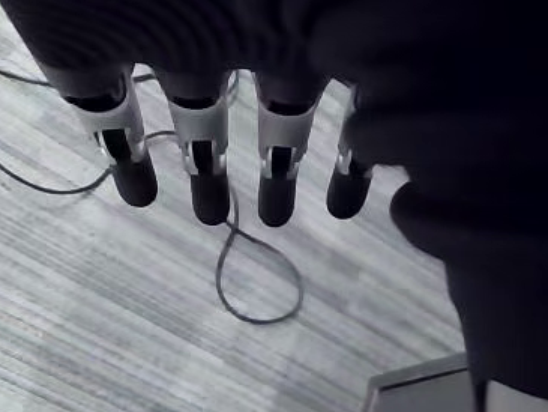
<question>What depth does the camera see pixel [476, 408] at (meters)?</question>
<answer>Looks like 0.065 metres.</answer>
<question>What depth does the camera see pixel [116, 116] at (meters)?</question>
<answer>Looks like 0.130 metres.</answer>
<question>What depth does the camera see pixel [328, 66] at (meters)?</question>
<answer>Looks like 0.063 metres.</answer>
<question>What depth does the camera see pixel [275, 17] at (meters)?</question>
<answer>Looks like 0.067 metres.</answer>
<question>What depth does the camera see pixel [213, 93] at (meters)?</question>
<answer>Looks like 0.130 metres.</answer>
<question>What depth does the camera see pixel [224, 342] at (meters)?</question>
<answer>Looks like 0.620 metres.</answer>
<question>What's the depth of pixel [96, 118] in this frame (meters)?</question>
<answer>I'd say 0.129 metres.</answer>
<question>How far apart are pixel [328, 66] and pixel [213, 93] in real space, point to point (meters)?</question>
<answer>Looks like 0.072 metres.</answer>
